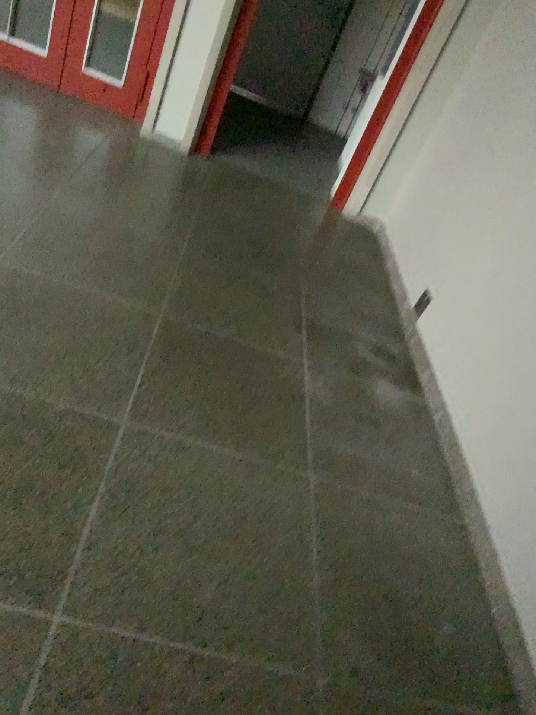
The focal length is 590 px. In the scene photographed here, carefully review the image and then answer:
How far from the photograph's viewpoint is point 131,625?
142 centimetres

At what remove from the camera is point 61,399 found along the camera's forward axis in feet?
6.28

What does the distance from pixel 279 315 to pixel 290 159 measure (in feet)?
8.27

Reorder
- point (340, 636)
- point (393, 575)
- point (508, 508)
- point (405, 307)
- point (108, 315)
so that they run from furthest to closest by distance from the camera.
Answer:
point (405, 307), point (108, 315), point (508, 508), point (393, 575), point (340, 636)

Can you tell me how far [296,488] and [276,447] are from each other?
0.19m

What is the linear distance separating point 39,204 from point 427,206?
226cm

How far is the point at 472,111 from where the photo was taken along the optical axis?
3453mm

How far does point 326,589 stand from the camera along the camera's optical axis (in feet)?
5.65

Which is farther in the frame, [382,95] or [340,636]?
[382,95]

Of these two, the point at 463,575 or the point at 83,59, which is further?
the point at 83,59

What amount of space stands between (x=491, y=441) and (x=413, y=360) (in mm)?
781

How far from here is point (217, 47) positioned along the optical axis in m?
3.81

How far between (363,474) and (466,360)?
2.68 ft

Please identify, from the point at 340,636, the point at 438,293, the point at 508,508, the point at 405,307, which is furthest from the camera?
the point at 405,307

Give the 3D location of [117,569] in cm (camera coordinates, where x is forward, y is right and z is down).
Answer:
(153, -39, 57)

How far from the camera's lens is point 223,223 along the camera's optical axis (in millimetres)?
3455

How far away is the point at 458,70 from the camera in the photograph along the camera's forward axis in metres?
3.77

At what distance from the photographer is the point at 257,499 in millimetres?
1894

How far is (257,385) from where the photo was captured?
2.36 metres

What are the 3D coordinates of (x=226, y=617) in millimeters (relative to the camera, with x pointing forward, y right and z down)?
(1542, -107, 698)

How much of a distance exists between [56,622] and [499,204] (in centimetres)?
250

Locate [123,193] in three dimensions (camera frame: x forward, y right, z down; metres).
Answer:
(3.26, -0.80, -0.87)
